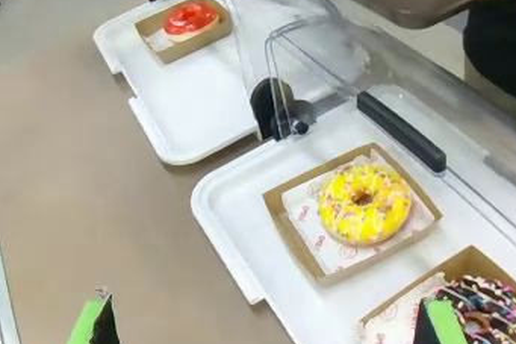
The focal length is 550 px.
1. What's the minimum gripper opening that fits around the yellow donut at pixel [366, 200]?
~9.4 centimetres
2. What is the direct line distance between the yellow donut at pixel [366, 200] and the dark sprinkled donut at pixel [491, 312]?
~17.9 centimetres
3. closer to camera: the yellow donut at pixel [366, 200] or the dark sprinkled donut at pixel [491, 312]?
the dark sprinkled donut
